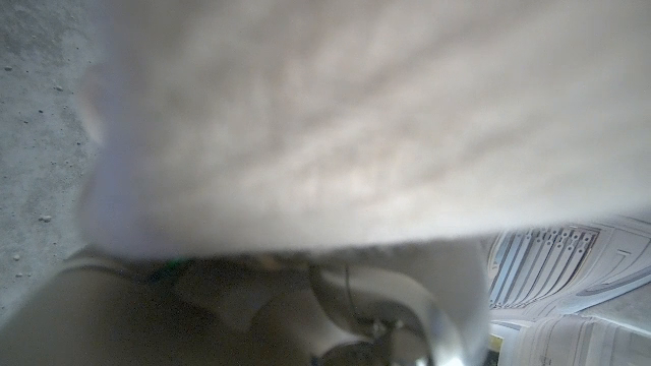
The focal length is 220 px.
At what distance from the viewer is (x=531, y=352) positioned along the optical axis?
0.463 meters

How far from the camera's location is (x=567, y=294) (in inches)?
14.24

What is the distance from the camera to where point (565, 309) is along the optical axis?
0.410 m

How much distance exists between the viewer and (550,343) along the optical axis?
455 mm

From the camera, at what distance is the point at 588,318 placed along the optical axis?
43.1 cm

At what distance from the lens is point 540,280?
0.355 metres

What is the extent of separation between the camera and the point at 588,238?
32.3 centimetres

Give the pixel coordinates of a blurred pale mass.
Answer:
[336,122]
